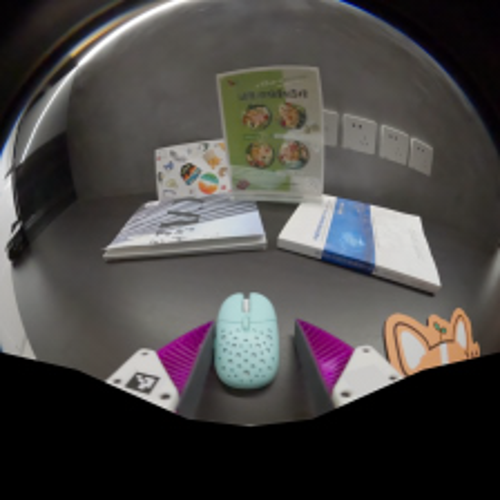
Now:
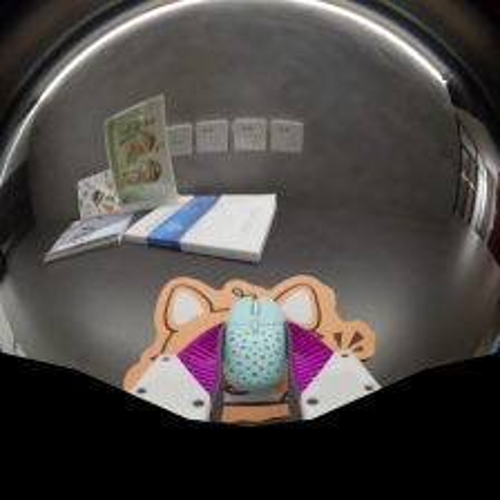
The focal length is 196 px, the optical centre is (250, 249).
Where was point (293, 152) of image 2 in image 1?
[423, 174]
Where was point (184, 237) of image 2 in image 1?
[376, 259]
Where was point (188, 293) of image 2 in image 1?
[408, 332]
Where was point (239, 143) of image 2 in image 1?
[385, 151]
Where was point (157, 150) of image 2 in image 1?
[307, 132]
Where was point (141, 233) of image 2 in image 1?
[310, 241]
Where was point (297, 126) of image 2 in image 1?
[429, 149]
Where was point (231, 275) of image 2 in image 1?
[423, 308]
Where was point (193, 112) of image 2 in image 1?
[339, 100]
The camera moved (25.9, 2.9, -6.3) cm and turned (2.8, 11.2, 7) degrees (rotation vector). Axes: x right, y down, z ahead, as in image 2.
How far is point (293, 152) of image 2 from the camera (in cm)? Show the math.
Same point in image 1: (423, 174)
Lens distortion: too large to triangulate
Estimated depth ≈ 49.6 cm
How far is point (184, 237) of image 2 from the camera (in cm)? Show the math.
Same point in image 1: (376, 259)
Lens distortion: too large to triangulate
Estimated depth ≈ 34.1 cm
